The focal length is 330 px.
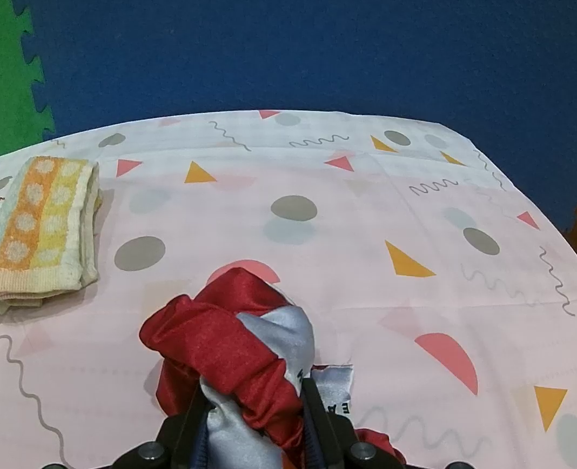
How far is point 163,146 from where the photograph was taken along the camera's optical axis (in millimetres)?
296

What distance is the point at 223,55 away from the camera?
0.340 metres

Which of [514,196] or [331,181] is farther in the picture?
[514,196]

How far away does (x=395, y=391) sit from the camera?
123 millimetres

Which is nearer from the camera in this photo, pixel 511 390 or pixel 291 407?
pixel 291 407

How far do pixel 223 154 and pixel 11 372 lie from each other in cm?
23.3

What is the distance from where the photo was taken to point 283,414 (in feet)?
0.273

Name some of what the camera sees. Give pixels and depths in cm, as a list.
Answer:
- worktop (449, 261): 19.5 cm

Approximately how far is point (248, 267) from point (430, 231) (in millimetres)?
130

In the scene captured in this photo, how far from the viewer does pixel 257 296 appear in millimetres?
114

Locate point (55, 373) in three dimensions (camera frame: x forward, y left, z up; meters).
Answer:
(0.113, 0.105, -0.059)

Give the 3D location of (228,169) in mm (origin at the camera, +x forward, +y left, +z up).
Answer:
(262, 47, 53)

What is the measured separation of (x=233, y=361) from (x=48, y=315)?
0.121 metres

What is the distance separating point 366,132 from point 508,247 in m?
0.199

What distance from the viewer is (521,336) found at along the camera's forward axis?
0.151 meters

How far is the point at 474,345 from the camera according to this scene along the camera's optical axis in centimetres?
14.4

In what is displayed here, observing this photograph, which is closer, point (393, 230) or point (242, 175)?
point (393, 230)

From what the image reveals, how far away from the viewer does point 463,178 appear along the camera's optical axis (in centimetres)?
30.4
